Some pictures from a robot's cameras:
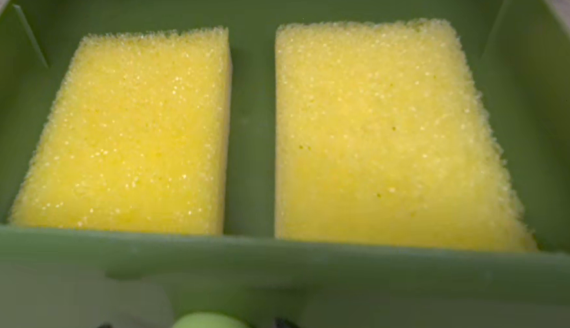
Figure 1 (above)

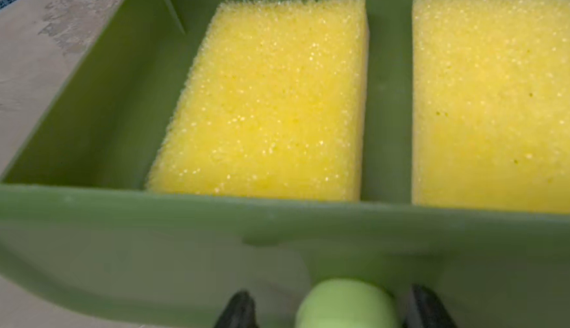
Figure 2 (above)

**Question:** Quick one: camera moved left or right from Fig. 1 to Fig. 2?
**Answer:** Left

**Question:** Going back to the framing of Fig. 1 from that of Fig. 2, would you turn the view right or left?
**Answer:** Right

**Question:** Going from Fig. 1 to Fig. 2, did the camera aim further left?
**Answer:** Yes

